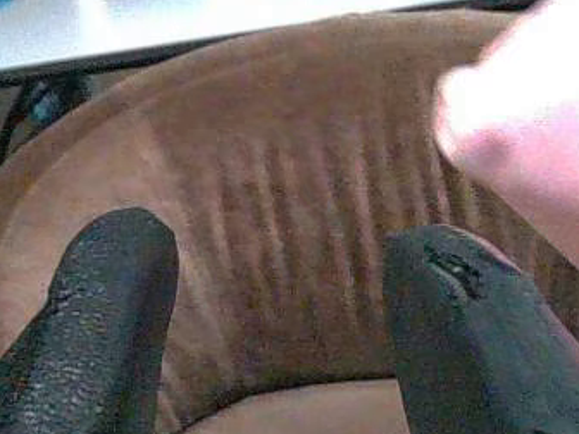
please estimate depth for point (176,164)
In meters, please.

0.710 meters

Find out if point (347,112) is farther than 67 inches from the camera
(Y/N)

N

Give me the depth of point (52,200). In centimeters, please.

65.1 centimeters

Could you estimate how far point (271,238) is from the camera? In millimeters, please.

728 millimeters

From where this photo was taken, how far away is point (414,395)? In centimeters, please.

9.1 centimeters

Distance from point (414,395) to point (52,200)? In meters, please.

0.610 meters

